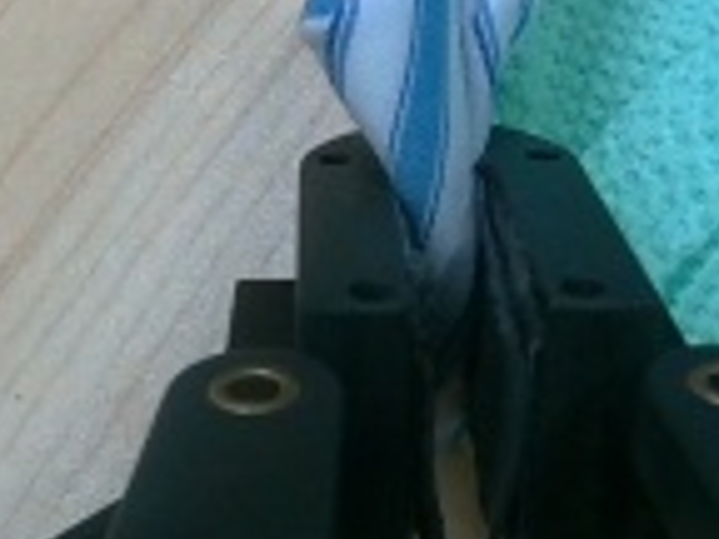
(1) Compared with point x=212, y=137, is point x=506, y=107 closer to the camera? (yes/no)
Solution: yes
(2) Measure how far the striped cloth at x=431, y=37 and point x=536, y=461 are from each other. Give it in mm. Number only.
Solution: 35
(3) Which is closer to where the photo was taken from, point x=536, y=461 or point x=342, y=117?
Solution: point x=536, y=461
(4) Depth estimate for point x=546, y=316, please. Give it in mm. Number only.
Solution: 75
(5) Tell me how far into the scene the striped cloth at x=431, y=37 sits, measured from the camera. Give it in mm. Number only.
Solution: 87
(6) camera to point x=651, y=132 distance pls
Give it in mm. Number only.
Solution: 97
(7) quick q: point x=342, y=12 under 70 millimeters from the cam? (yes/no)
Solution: no
